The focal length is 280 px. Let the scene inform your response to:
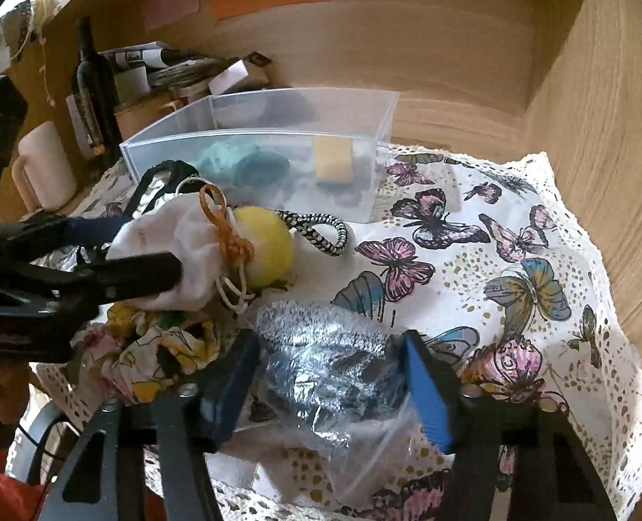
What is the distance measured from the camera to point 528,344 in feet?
0.390

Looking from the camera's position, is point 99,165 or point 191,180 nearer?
point 191,180

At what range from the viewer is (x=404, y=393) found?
0.097 m

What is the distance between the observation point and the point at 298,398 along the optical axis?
97 mm

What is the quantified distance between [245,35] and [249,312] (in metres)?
0.461

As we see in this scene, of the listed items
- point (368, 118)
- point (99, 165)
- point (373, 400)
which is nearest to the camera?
point (373, 400)

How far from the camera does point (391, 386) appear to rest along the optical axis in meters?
0.096

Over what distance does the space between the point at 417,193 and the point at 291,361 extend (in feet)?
0.622

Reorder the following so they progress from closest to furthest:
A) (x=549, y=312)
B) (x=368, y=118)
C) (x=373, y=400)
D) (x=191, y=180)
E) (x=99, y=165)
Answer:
(x=373, y=400), (x=549, y=312), (x=191, y=180), (x=368, y=118), (x=99, y=165)

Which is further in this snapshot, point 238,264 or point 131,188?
point 131,188

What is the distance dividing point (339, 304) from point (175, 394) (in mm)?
104

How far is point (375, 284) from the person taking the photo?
0.538 feet

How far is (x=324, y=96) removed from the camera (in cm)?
28.1

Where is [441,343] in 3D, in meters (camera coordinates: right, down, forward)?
(0.059, 0.041, 0.124)

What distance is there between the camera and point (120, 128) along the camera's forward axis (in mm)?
288

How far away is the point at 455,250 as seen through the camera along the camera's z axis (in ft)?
0.587

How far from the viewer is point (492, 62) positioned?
0.277 meters

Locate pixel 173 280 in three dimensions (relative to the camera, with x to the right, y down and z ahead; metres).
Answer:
(-0.069, 0.009, 0.118)

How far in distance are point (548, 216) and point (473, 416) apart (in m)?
0.251

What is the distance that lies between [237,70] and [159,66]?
0.128 m

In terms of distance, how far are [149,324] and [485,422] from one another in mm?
159

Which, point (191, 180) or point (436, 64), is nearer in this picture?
point (191, 180)

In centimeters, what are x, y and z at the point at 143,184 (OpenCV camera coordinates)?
(-15.4, -6.6, 19.9)
